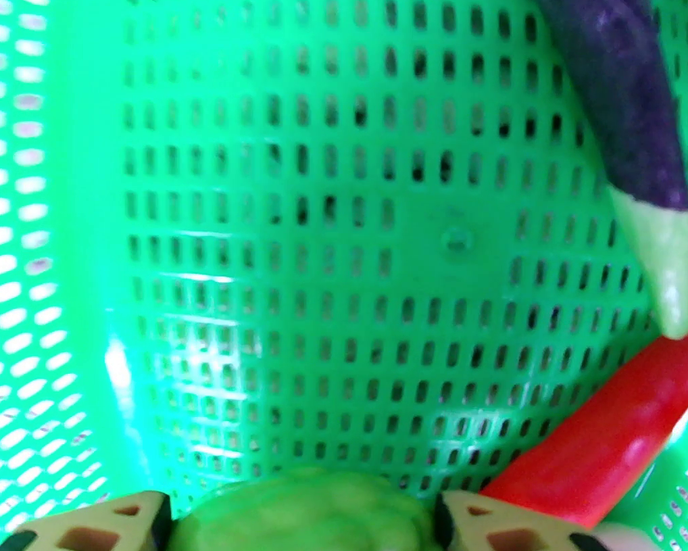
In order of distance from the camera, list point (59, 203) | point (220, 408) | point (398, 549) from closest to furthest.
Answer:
point (398, 549) < point (59, 203) < point (220, 408)

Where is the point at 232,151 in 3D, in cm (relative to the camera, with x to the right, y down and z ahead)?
(-2.7, -3.0, 10.4)

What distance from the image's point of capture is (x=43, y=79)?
88 mm

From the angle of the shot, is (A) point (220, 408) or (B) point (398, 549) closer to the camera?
(B) point (398, 549)

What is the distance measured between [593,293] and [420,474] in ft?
0.244

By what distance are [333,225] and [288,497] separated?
0.206 ft

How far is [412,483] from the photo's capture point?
132mm

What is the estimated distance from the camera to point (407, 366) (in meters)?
0.118

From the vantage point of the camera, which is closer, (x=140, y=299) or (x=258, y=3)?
(x=258, y=3)

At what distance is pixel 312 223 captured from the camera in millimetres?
108

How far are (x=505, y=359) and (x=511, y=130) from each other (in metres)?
0.059

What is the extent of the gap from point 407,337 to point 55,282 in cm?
9.6

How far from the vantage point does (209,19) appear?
94 millimetres

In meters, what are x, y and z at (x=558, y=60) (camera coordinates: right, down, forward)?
(0.052, -0.050, 0.089)

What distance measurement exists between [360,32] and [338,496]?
0.099m

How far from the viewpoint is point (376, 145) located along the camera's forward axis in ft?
0.332

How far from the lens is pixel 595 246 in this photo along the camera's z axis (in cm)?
10.3

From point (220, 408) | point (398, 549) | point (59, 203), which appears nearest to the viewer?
point (398, 549)

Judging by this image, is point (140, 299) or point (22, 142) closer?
point (22, 142)

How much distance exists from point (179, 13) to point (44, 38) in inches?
1.46

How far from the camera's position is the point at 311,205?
10.7 cm

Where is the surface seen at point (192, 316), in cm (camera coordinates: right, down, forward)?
(-4.1, 1.1, 11.9)

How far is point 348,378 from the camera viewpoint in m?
0.122
